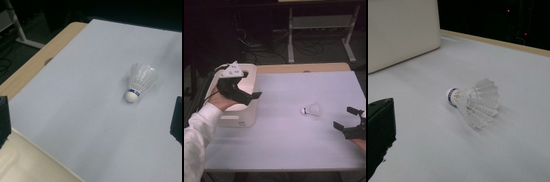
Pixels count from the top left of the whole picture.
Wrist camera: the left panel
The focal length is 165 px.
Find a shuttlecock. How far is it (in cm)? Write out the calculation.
Position in the image: (138, 82)
Edges: (137, 98), (145, 64)
Size in the image = √((145 - 137)² + (98 - 64)²) = 35 px
Actual size ≈ 7.4 cm
Distance from the camera = focal length × actual size / size in the image = 165 × 7.4 / 35 = 34.9 cm
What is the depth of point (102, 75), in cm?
43.8
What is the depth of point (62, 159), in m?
0.307
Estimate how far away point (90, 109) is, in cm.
37.1
